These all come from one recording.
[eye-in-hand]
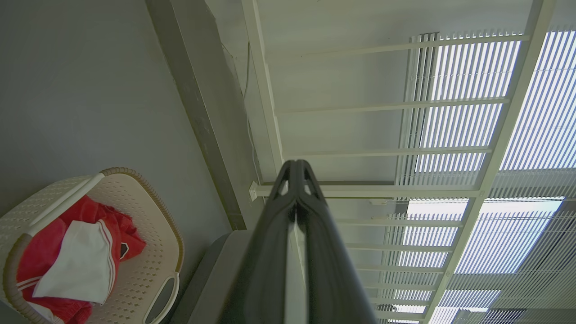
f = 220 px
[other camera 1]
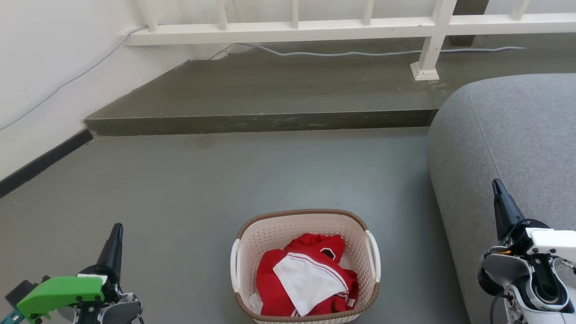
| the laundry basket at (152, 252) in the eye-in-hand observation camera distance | 48 centimeters |
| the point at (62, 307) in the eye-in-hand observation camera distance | 31 centimeters |
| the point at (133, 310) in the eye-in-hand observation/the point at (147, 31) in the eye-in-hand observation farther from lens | The point at (147, 31) in the eye-in-hand observation |
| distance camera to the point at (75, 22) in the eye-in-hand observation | 39 centimeters |
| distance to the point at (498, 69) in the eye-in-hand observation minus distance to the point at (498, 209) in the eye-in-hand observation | -32 centimeters |
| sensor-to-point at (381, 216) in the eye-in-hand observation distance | 109 centimeters |
